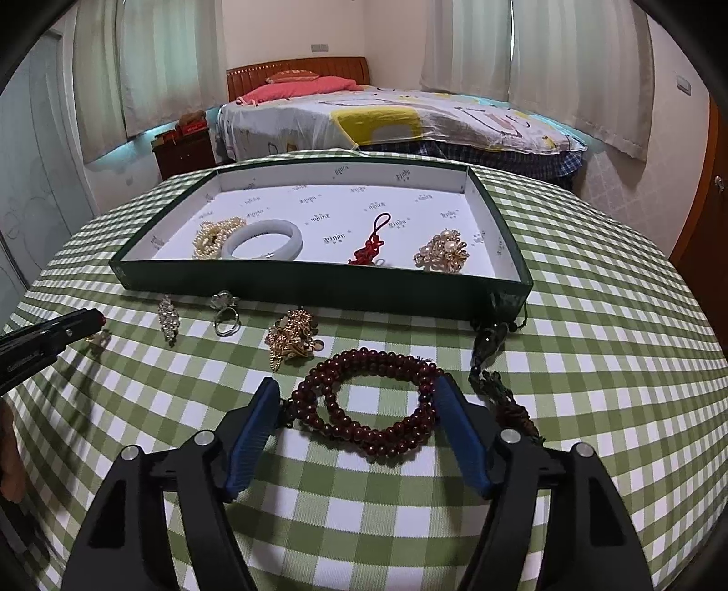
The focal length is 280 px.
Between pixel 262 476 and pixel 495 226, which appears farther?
pixel 495 226

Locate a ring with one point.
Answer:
(226, 314)

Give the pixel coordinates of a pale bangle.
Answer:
(264, 240)

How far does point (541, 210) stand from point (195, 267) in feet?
1.229

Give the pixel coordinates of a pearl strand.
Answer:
(214, 237)

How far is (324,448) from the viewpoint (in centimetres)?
11.5

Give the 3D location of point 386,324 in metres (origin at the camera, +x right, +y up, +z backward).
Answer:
(0.019, -0.008, -0.164)

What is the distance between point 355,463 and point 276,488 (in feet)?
0.123

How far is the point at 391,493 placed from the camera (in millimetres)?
99

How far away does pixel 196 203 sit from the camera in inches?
11.43

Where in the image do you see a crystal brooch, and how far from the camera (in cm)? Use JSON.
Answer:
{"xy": [167, 318], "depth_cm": 16.4}

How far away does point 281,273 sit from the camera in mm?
155

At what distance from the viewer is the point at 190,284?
0.586 feet

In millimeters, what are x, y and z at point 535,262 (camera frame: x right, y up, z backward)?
(159, 43, -205)

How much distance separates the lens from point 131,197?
1725 millimetres

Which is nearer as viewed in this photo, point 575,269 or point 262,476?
point 262,476

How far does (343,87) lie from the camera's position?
165.0 centimetres

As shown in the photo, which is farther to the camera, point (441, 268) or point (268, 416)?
point (441, 268)

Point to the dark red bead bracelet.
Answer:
(369, 405)

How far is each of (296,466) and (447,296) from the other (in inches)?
4.61

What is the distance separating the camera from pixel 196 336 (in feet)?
0.532

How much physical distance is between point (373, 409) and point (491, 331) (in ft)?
0.252

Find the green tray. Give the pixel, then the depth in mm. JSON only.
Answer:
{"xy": [319, 291], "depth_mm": 164}
